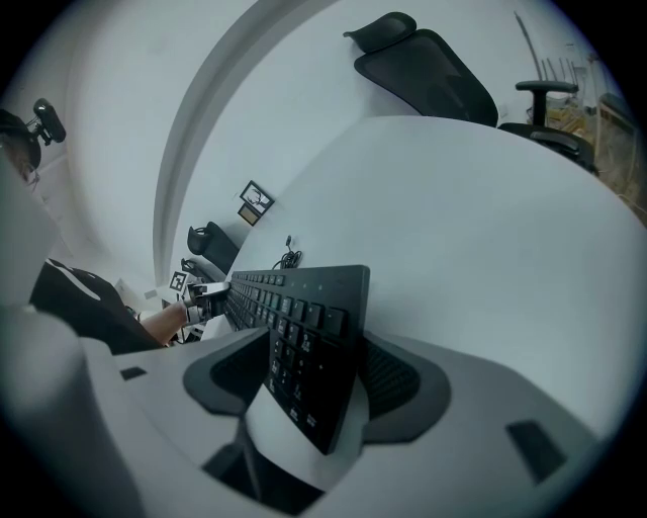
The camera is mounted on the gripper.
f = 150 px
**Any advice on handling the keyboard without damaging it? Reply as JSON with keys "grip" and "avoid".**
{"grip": "hold it firmly by the edges of its frame with moderate force", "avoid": "squeezing hard on the keys or bending the board"}

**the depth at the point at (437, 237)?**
I'd estimate 9.8cm.

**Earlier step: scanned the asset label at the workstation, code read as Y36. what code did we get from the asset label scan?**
The asset label scan read Y36.

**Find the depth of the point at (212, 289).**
I'd estimate 38.8cm.

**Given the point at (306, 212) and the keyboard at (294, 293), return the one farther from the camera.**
The point at (306, 212), it's more distant.

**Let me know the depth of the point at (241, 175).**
The camera is 79.7cm from the point at (241, 175).

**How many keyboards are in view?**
just one

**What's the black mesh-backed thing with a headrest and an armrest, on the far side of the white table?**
It's an office chair.

